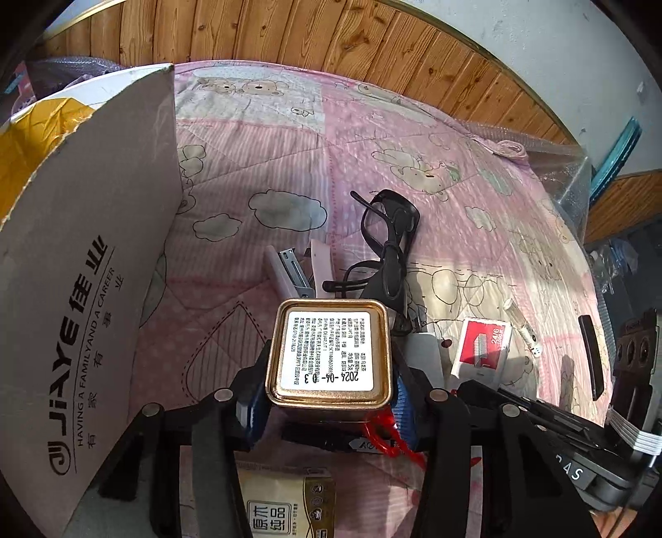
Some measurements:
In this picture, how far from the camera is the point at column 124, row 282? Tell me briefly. The distance from the camera to the point at column 124, row 282 is 108 millimeters.
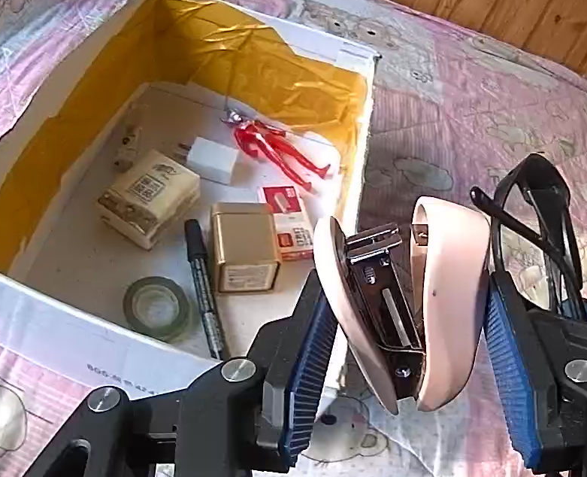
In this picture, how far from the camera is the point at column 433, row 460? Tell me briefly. The distance from the camera to the point at column 433, row 460 is 297 millimeters.
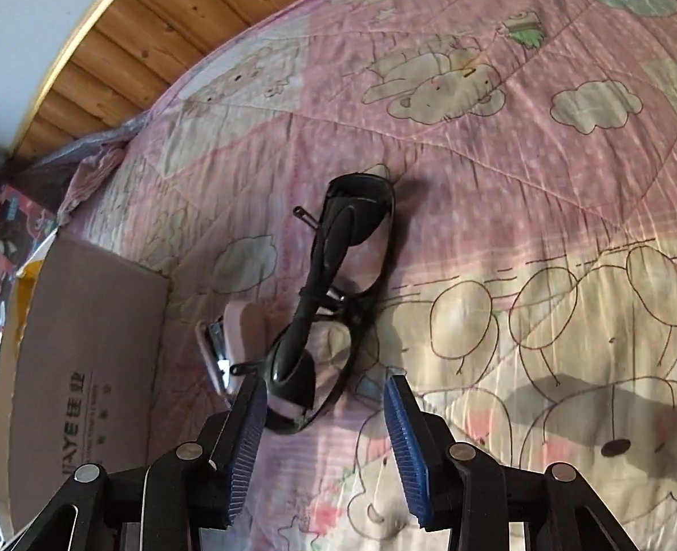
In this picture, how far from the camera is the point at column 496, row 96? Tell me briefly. The distance from the camera to the point at column 496, row 96 is 192 millimeters.
